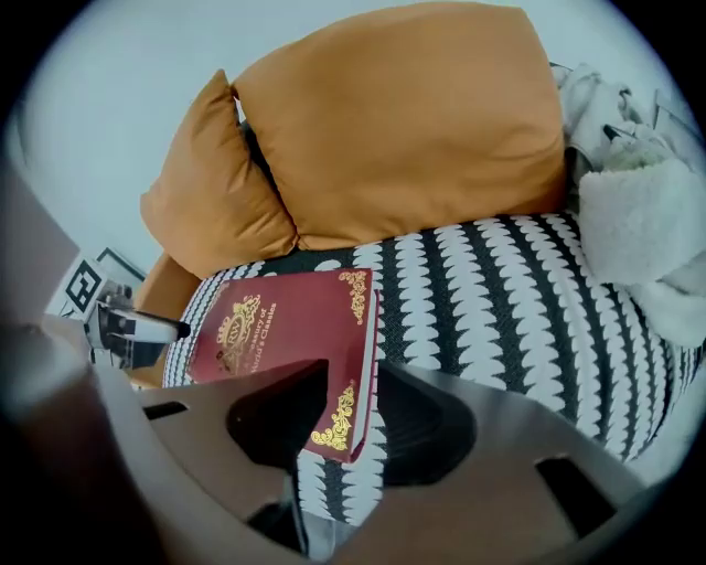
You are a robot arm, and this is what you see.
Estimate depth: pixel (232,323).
Estimated at 190 millimetres.
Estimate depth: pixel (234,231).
Estimated at 275 millimetres.
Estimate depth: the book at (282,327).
Estimated at 163 millimetres.
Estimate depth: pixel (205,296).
Estimated at 364 millimetres.
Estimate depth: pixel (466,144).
Estimated at 142 millimetres.
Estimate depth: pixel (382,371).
Estimated at 94 millimetres.
